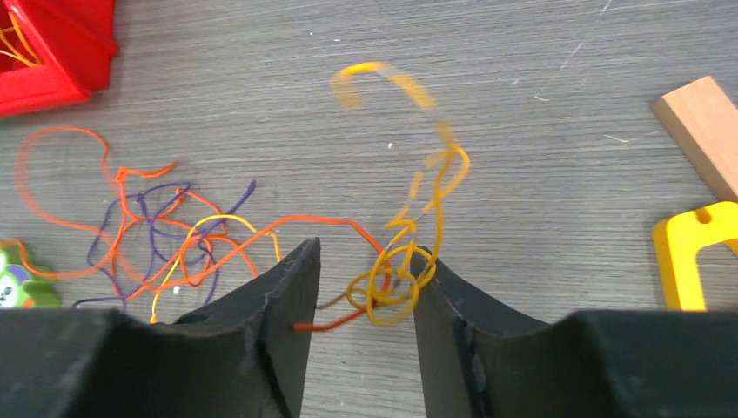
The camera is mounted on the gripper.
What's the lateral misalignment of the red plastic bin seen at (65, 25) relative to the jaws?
21.6 centimetres to the left to line up with the red plastic bin.

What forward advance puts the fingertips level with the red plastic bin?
18.8 centimetres ahead.

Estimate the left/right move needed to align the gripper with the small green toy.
It comes to 23.7 centimetres to the left.

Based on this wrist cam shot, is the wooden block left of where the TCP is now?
Nope

